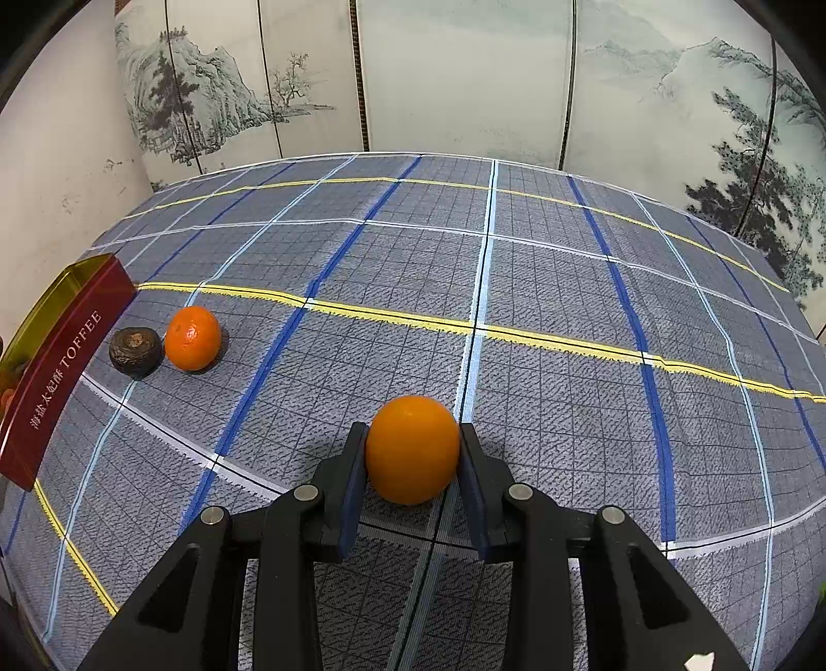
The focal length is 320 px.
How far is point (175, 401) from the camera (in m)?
0.14
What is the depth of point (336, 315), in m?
0.18
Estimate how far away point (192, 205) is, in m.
0.36
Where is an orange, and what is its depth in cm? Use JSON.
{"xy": [411, 448], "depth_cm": 9.6}
